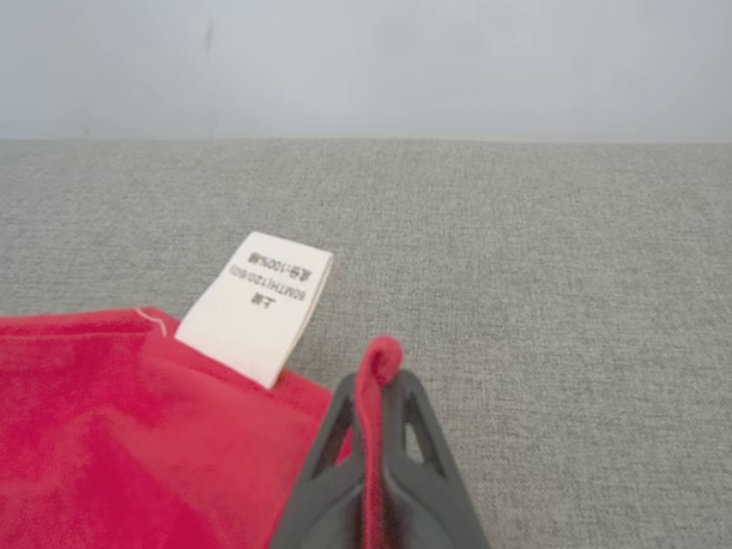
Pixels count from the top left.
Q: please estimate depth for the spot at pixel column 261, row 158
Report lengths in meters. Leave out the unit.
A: 0.293
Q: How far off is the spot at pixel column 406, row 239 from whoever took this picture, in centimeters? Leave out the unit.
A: 22.5
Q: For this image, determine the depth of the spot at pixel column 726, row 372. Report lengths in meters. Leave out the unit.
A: 0.163
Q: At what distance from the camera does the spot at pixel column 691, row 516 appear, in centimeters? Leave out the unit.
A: 12.9
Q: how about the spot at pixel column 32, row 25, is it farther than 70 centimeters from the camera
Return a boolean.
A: False
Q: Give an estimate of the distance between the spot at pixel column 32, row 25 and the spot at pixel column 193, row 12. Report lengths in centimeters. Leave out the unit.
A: 11.8
